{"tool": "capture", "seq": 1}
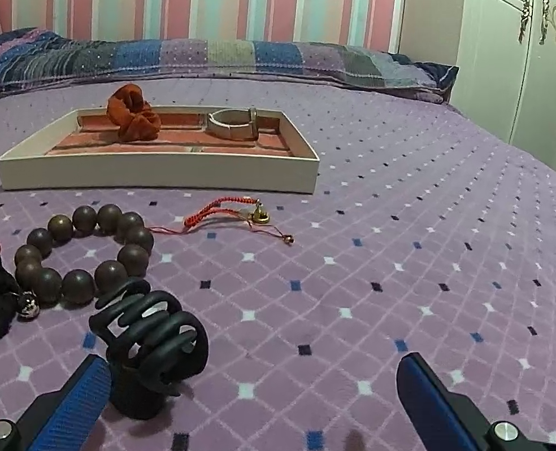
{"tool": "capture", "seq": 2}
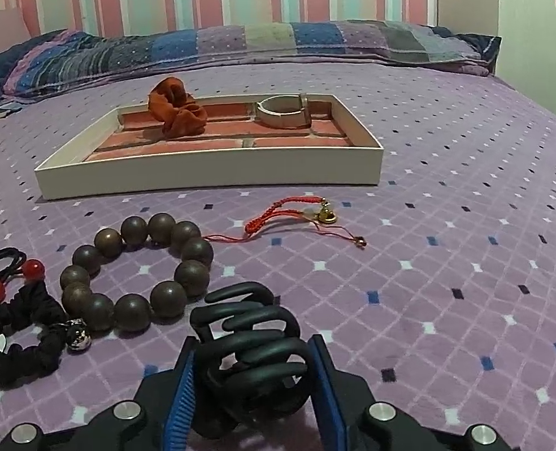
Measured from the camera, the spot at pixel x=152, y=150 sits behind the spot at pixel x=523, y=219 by 13 centimetres.
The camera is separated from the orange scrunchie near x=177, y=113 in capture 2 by 41 centimetres.
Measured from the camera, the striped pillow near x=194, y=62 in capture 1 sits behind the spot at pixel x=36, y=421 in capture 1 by 101 centimetres.
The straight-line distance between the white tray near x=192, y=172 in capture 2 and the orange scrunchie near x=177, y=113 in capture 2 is 16 centimetres.
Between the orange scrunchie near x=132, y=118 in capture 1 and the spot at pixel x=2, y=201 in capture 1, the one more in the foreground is the spot at pixel x=2, y=201 in capture 1.
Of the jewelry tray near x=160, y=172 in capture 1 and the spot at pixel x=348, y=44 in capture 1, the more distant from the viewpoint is the spot at pixel x=348, y=44 in capture 1.
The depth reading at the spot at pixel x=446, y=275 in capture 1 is 23 centimetres.
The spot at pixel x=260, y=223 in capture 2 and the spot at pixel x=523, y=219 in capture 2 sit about 22 centimetres from each other.
